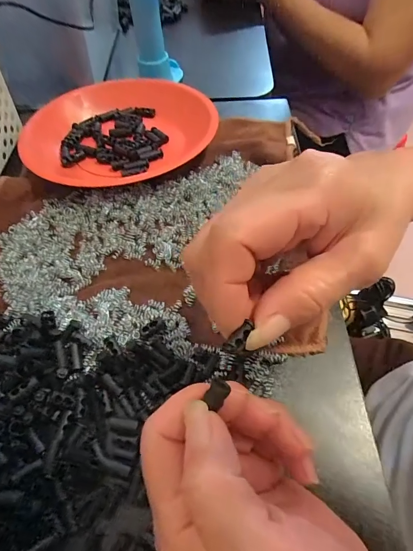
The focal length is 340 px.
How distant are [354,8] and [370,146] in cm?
25.4

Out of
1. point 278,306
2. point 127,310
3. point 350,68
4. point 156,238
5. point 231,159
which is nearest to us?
point 278,306

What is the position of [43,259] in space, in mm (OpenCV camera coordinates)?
(-134, -13, 283)

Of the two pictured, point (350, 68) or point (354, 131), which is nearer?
point (350, 68)

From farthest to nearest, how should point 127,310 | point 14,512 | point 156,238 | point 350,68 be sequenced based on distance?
point 350,68, point 156,238, point 127,310, point 14,512

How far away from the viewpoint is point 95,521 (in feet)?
0.621

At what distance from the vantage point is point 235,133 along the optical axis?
1.211ft

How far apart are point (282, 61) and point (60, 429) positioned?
642mm

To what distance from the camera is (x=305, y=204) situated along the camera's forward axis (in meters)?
0.126

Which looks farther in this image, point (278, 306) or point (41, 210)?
point (41, 210)

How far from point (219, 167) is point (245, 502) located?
0.288 meters

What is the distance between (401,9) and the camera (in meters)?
0.492

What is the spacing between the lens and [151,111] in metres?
0.411

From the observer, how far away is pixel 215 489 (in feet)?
0.365

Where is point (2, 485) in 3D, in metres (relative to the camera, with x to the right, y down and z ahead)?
(-0.115, 0.119, 0.194)

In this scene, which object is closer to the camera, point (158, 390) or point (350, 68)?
point (158, 390)

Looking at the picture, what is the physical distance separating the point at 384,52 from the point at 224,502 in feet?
2.237

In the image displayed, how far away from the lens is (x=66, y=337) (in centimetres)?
23.5

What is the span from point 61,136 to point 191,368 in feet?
0.974

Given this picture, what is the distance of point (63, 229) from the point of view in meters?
0.307

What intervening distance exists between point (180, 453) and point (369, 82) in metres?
0.694

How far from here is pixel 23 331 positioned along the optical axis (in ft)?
0.793

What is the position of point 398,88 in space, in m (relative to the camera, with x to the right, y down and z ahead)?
(0.361, -0.352, 0.646)
